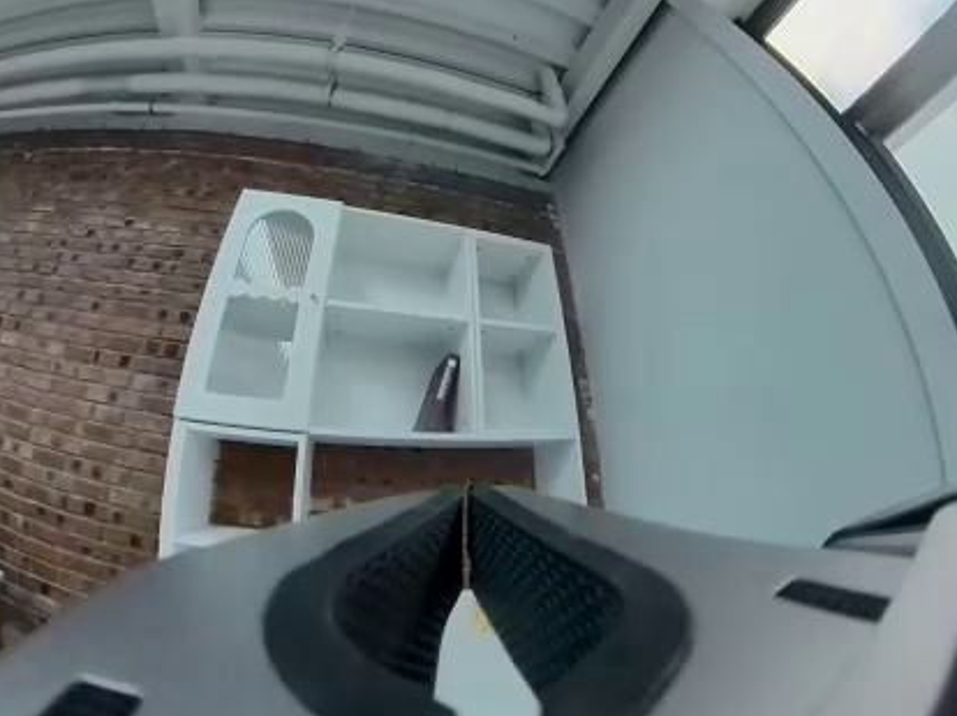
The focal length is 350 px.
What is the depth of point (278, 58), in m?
1.073
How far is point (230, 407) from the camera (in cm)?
66.0
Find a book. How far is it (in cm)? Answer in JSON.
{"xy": [442, 393], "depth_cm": 92.5}
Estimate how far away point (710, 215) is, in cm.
93.0
